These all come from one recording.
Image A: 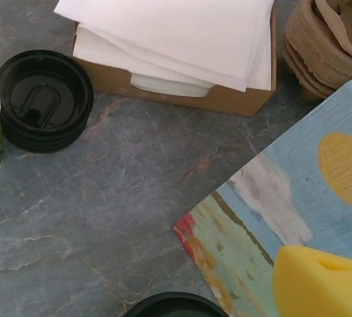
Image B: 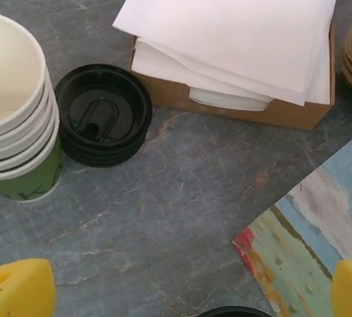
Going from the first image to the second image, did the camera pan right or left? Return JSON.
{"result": "left"}

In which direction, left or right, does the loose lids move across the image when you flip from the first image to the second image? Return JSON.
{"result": "right"}

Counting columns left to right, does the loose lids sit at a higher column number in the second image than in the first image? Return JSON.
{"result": "yes"}

